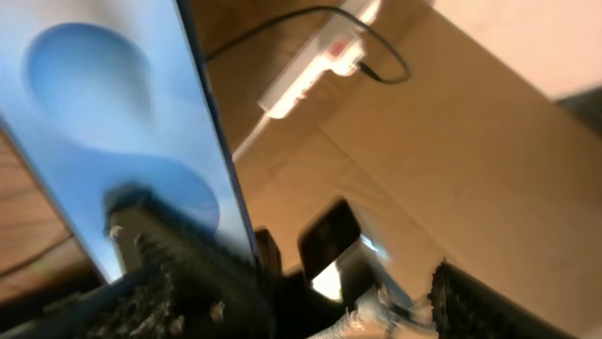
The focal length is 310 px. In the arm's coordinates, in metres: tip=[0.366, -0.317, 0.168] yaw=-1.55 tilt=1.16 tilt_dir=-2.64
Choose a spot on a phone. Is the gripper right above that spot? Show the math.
Phone: pixel (109, 121)
Going straight down, the gripper lands at: (94, 74)
Gap right in the picture ≈ -0.010 m (measured parallel to the ground, though from here the point appears right of the landing spot)
Gap up in the picture ≈ -0.012 m
Picture right, in the arm's axes = (cos(yaw), sin(yaw)) = (cos(-1.55), sin(-1.55)) = (0.021, -1.000)
Picture up, in the arm's axes = (-sin(yaw), cos(yaw)) = (1.000, 0.021)
Move = gap right × picture right + gap up × picture up = -0.010 × (0.021, -1.000) + (-0.012) × (1.000, 0.021) = (-0.012, 0.010) m
Goal = tip + move = (0.366, -0.317) + (-0.012, 0.010) = (0.354, -0.307) m
Length of the move = √((-0.012)² + 0.010²) = 0.016 m
Lined up (within 0.02 m)? 0.016 < 0.02, so yes
